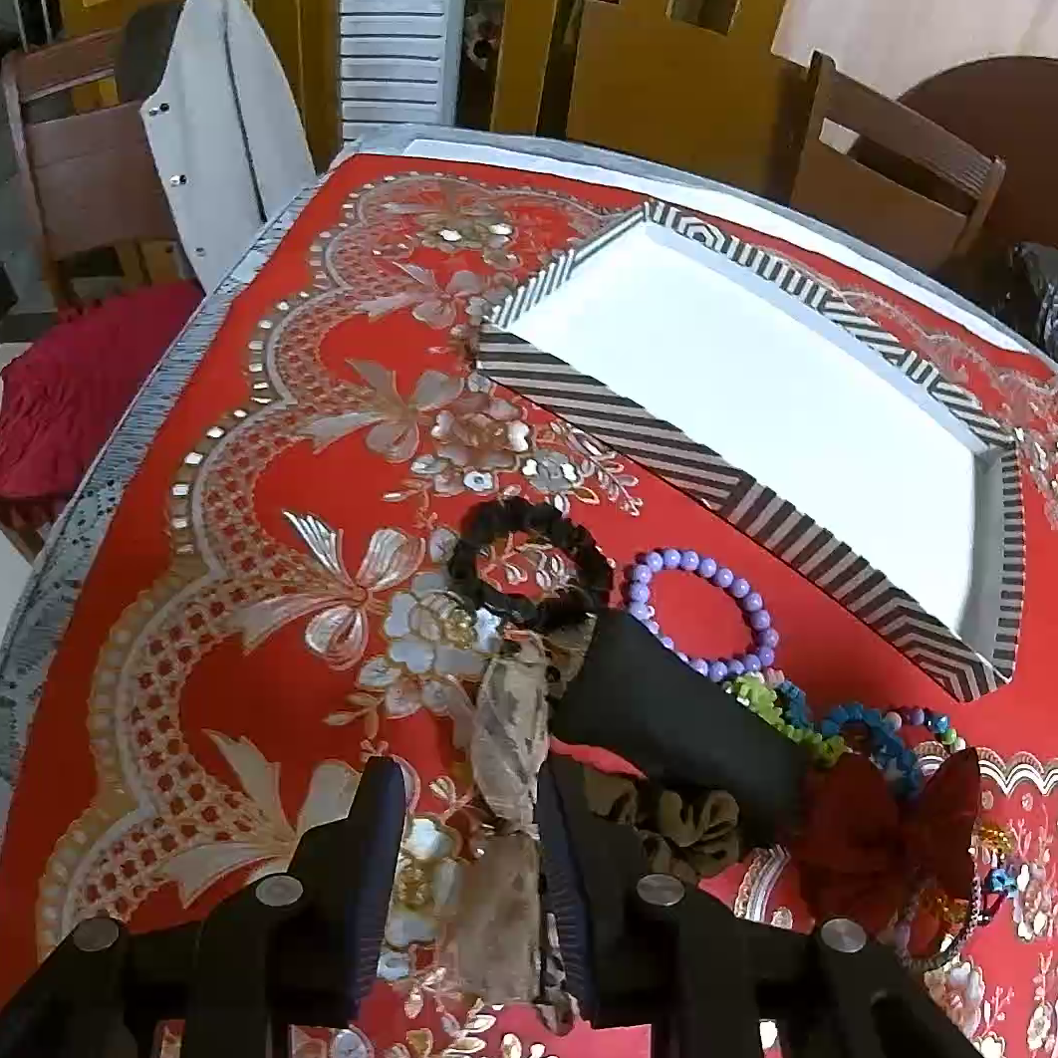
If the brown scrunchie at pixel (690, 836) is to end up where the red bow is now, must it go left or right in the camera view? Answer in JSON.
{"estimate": "right"}

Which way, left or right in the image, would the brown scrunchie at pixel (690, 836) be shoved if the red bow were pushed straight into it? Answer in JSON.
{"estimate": "left"}

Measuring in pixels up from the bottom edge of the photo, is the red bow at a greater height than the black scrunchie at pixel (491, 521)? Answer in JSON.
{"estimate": "no"}

